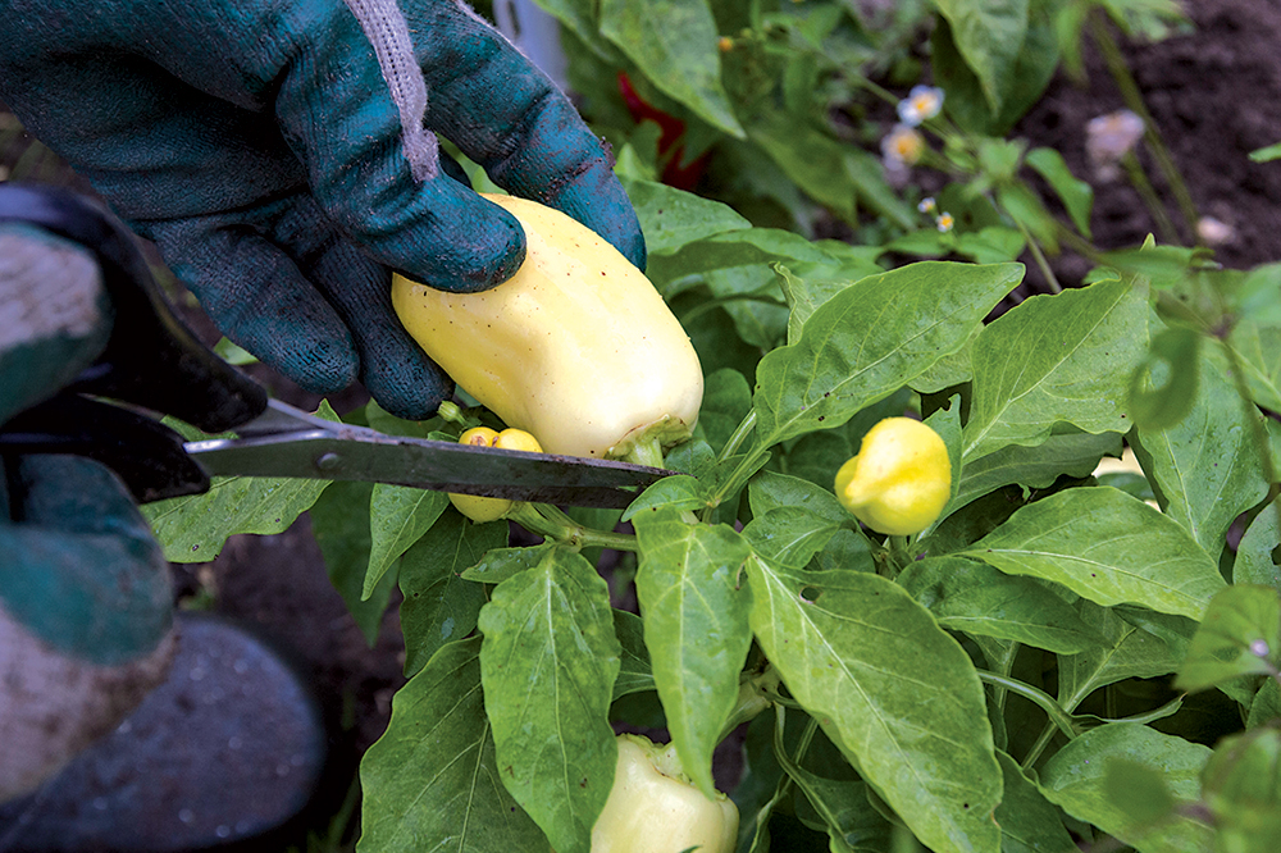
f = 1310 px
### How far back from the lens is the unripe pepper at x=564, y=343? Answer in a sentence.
Relative to the camera, the unripe pepper at x=564, y=343 sits at a depth of 33.6 centimeters.

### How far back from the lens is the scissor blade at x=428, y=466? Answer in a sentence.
Relative to the camera, the scissor blade at x=428, y=466 sits at a depth of 29.5 centimeters.

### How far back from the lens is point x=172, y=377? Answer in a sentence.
Relative to the camera, point x=172, y=377 sits at a depth of 27.4 centimeters.

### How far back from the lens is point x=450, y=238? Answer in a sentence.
Relative to the camera, point x=450, y=238 sits at a depth of 32.4 centimeters.

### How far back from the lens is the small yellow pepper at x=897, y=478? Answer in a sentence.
Relative to the camera, the small yellow pepper at x=897, y=478 sits at a depth of 28.3 centimeters.

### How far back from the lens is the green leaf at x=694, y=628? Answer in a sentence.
Relative to the camera, the green leaf at x=694, y=628 sits at a depth of 27.0 centimeters.

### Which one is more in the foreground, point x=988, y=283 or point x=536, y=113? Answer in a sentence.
Looking at point x=988, y=283 and point x=536, y=113, what sits nearer the lens is point x=988, y=283.

